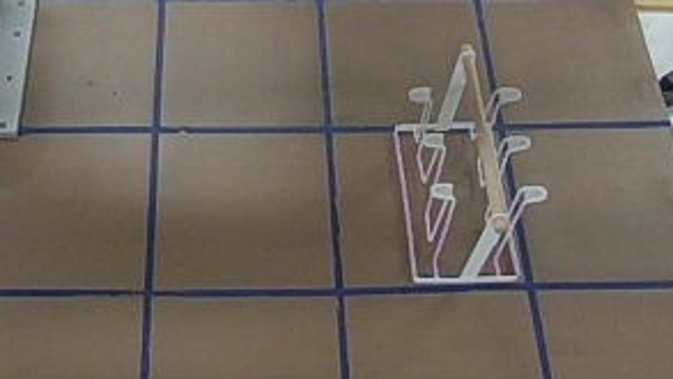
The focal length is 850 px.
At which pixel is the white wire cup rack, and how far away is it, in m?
(462, 205), 1.111 m
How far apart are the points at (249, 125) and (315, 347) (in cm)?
33.0
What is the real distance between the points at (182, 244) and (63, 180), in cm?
19.0
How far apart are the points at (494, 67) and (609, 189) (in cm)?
23.5
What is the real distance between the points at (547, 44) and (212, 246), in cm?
58.8
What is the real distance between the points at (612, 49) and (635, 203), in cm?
25.5
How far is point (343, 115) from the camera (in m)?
1.190
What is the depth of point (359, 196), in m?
1.124
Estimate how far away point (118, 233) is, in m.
1.100
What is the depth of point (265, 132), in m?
1.181
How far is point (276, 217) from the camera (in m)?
1.112
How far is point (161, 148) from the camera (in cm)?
116.2
